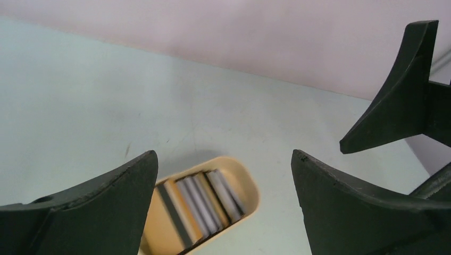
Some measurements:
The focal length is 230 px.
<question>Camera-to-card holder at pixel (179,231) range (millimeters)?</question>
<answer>280 mm</answer>
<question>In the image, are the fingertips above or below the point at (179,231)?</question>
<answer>above</answer>
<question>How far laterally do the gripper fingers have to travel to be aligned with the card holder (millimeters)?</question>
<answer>left: 56 mm</answer>
